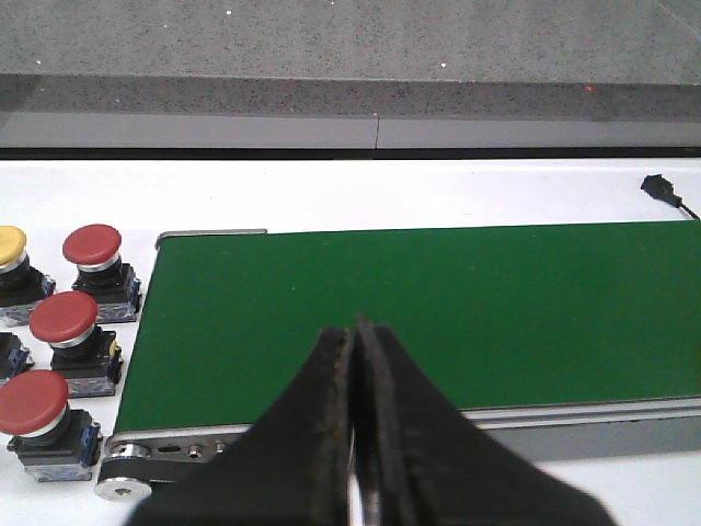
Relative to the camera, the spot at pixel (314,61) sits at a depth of 538 millimetres.
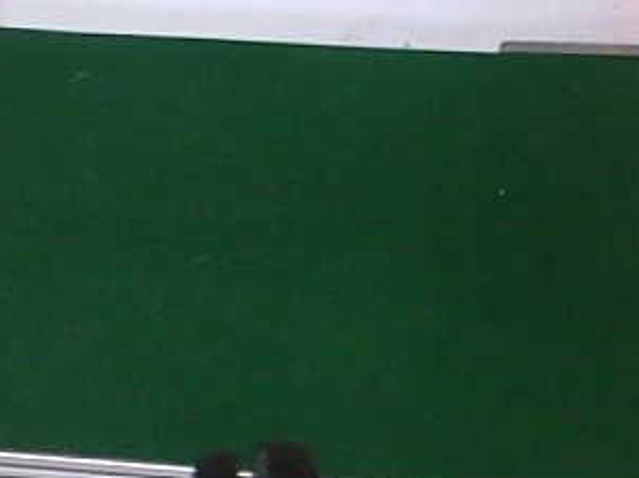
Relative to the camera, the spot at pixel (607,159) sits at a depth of 335 millimetres.
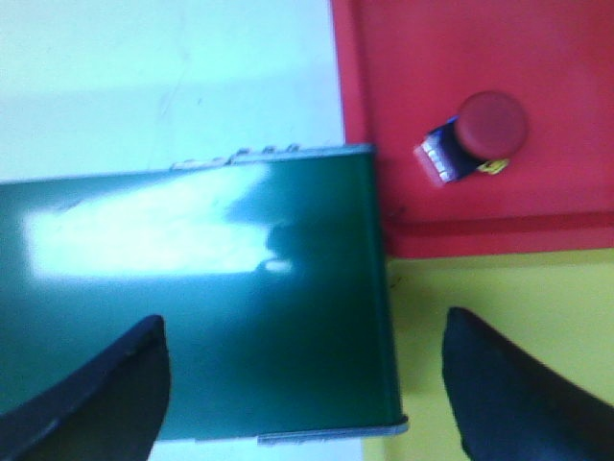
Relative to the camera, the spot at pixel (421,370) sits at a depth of 320 millimetres.
